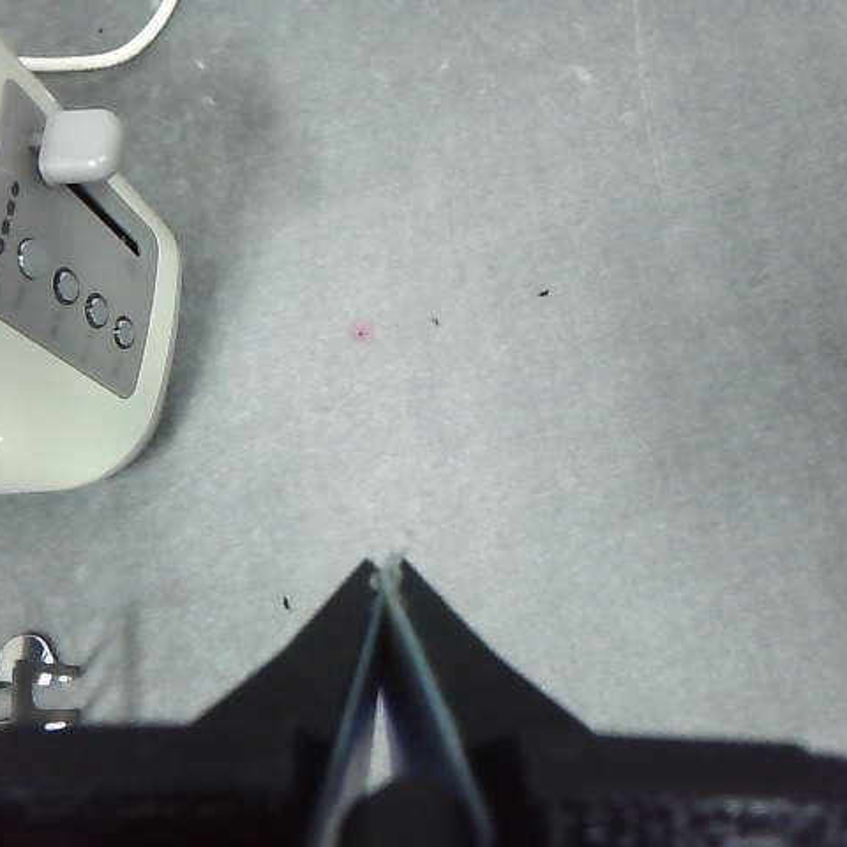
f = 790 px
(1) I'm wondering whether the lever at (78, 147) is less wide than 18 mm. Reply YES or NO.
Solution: NO
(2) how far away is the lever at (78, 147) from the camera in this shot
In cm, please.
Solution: 27.7
